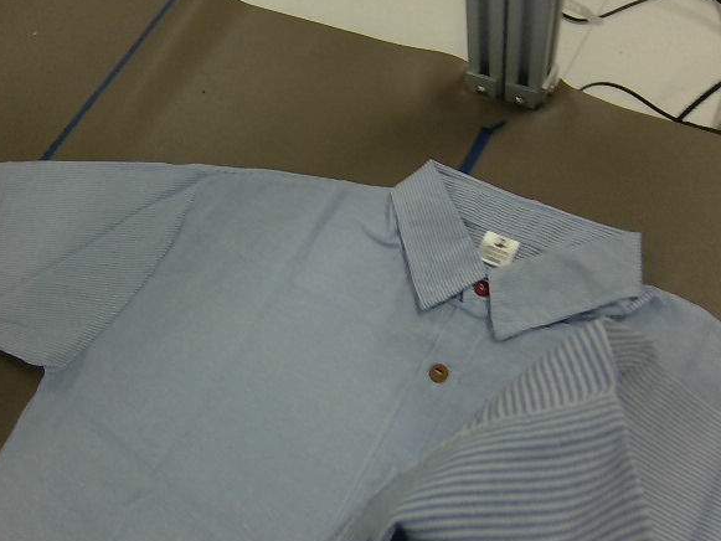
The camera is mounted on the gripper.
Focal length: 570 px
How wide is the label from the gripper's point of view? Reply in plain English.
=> The label is roughly 2.6 cm across.
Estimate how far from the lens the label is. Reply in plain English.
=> The z-distance from the camera to the label is 43.3 cm.
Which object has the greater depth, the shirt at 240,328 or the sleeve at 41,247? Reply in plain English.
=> Measured from the camera, the farther of the shirt at 240,328 and the sleeve at 41,247 is the sleeve.
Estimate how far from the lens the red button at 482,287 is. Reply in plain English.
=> Seen from the camera, the red button at 482,287 lies at a depth of 42.3 cm.
